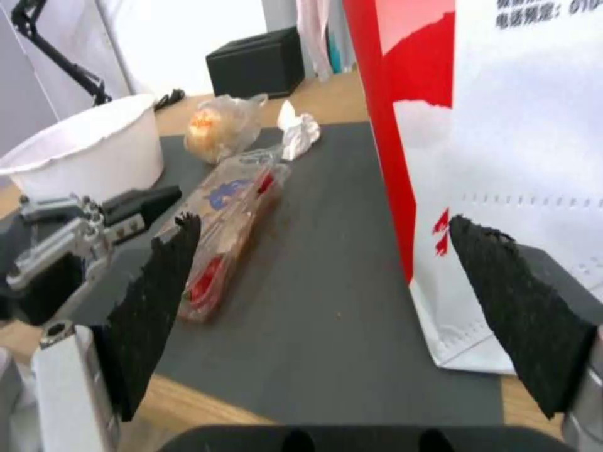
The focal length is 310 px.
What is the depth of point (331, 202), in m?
0.372
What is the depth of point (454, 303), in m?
0.186
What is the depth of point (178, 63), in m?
0.939
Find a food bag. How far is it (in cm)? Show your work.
Location: (225, 126)
Edges: (186, 130), (260, 128)
Size in pixels = √((260 − 186)² + (130 − 128)²) = 74 px
Physical size ≈ 11.9 cm
Distance from the camera = focal length × physical size ÷ size in pixels = 310 × 11.9 ÷ 74 = 49.9 cm
